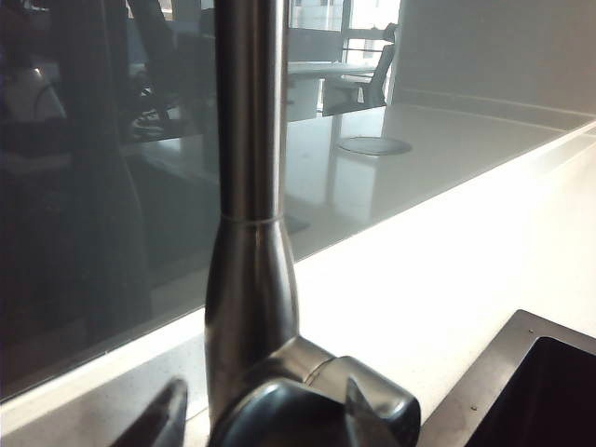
I want to know how far the spot at column 291, row 316 is from the camera.
(a) 4.7 centimeters
(b) 2.4 centimeters
(c) 18.4 centimeters
(d) 9.3 centimeters
c
What's the distance to the spot at column 15, row 118 from the camera position?
(a) 16.0 centimeters
(b) 30.1 centimeters
(c) 8.6 centimeters
a
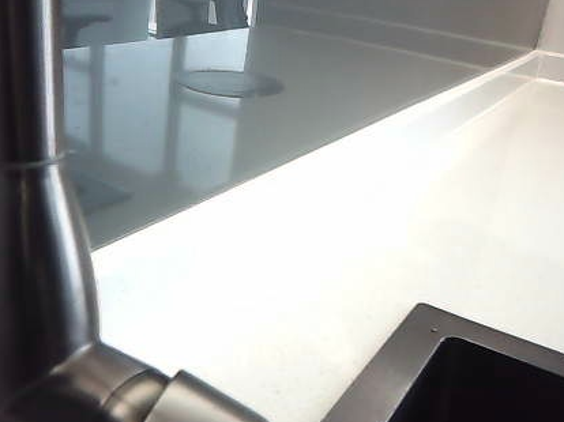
I want to know how far the spot at column 119, row 290 is from the camera.
(a) 53.9 centimeters
(b) 29.8 centimeters
b
What's the distance to the spot at column 82, row 230 from the camera position?
(a) 27.1 centimeters
(b) 17.2 centimeters
b
